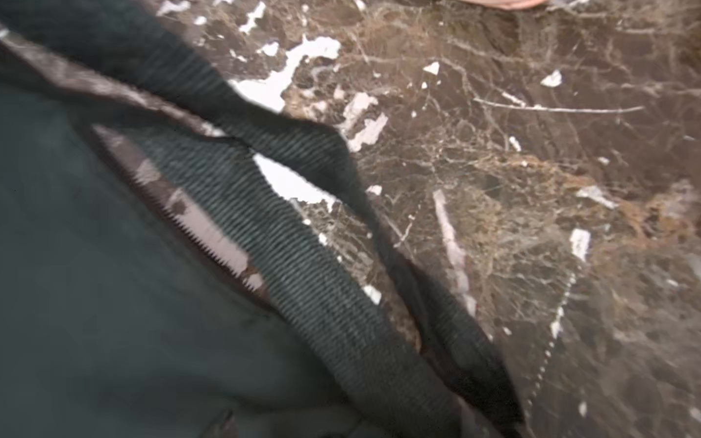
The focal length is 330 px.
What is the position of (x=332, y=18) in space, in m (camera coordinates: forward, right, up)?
(0.174, -0.010, 0.099)

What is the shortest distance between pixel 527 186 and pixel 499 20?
0.256 feet

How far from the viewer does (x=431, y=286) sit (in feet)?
0.45

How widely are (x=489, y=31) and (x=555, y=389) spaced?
147 millimetres

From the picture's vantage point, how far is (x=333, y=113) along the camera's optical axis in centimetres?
16.2

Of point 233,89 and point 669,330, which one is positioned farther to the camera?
point 233,89

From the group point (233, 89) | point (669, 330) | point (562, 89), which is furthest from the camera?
point (233, 89)

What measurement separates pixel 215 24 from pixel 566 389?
236mm

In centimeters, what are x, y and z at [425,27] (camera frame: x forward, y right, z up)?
(16.3, 3.7, 8.8)

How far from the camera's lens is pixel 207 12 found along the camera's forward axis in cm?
19.1

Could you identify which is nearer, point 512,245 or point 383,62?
point 512,245

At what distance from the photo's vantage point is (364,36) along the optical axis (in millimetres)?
168

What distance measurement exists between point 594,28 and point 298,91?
0.458 ft

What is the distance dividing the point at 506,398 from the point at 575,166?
0.09 m

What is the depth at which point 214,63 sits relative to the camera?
0.595ft

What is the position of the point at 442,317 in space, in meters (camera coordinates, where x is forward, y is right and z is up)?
(0.131, 0.036, -0.036)

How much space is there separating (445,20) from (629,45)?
0.08 m

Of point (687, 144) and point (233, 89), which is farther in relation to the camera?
point (233, 89)

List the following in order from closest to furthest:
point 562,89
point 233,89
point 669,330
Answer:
1. point 669,330
2. point 562,89
3. point 233,89

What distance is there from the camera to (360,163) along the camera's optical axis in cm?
15.4

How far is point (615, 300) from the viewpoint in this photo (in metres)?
0.13

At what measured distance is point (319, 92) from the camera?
0.17 m

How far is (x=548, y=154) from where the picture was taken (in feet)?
0.46
